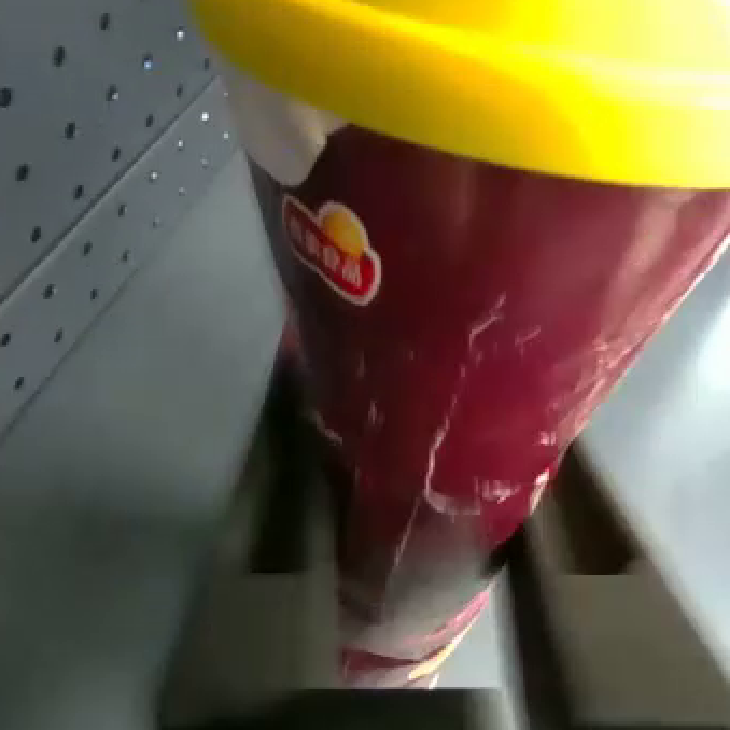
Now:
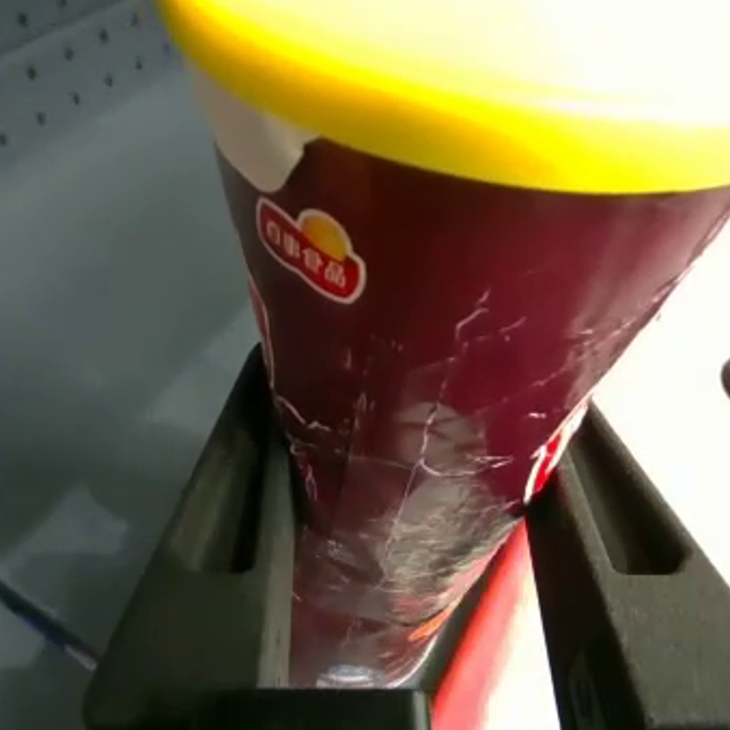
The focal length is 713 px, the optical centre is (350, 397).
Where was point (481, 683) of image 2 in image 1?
out of view
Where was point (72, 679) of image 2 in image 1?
out of view
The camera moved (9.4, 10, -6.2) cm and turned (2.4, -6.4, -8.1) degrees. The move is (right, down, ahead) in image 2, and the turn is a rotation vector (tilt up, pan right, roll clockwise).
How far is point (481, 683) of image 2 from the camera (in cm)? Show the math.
In image 1: out of view, so can't triangulate
Depth ≈ 23.8 cm
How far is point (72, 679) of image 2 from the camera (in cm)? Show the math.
In image 1: out of view, so can't triangulate
Depth ≈ 21.6 cm
